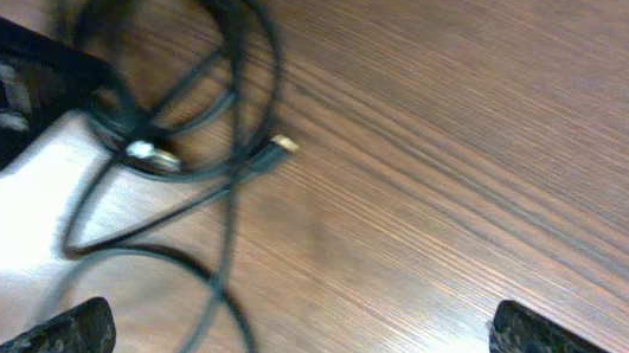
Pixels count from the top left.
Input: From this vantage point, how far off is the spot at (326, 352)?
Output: 22.4 cm.
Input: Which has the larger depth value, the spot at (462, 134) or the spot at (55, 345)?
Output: The spot at (462, 134).
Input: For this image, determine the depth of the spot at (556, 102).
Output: 19.8 cm.
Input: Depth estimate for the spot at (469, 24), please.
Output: 20.4 cm.
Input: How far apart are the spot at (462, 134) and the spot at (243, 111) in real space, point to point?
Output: 12.3 cm.
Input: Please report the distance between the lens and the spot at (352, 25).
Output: 21.4 cm.
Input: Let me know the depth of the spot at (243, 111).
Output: 22.7 cm.
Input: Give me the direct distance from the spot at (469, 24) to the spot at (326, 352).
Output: 19.8 cm.
